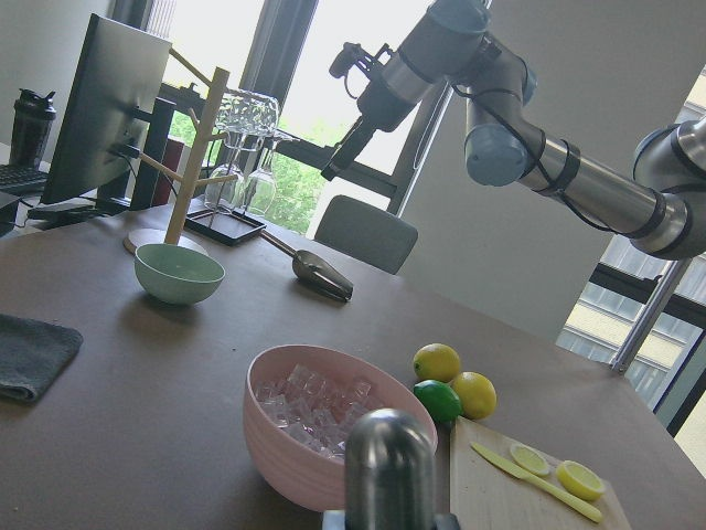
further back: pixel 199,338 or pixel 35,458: Pixel 199,338.
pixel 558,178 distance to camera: 0.751 meters.
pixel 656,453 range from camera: 0.932 meters.
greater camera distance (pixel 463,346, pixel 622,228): Pixel 463,346.
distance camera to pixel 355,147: 0.829 meters.
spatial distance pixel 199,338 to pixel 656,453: 0.834 meters.
